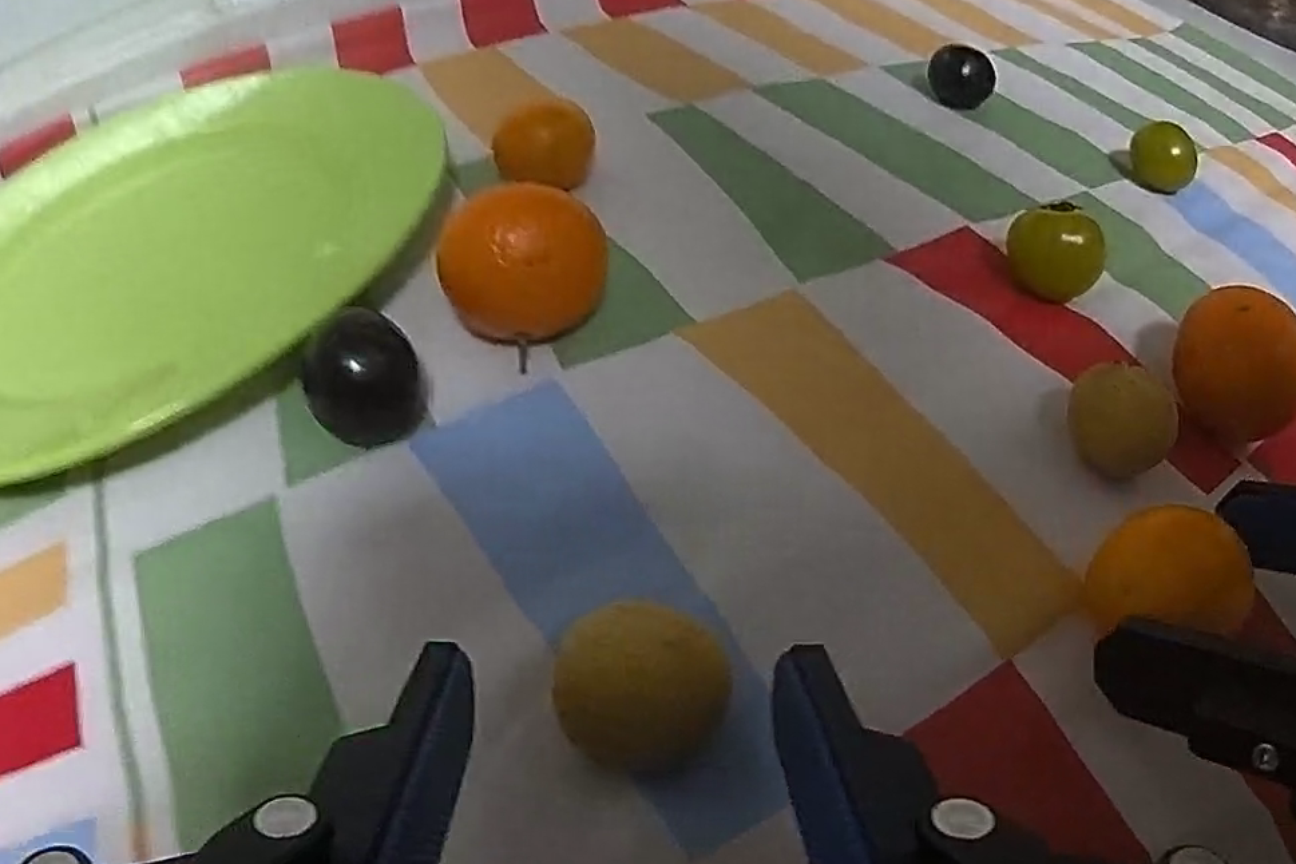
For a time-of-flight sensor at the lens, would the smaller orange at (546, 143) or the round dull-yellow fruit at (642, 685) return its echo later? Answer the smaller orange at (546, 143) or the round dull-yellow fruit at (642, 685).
the smaller orange
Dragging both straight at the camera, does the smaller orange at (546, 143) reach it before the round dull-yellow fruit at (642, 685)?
no
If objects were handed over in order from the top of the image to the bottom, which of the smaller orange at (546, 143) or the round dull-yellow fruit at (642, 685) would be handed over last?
the round dull-yellow fruit
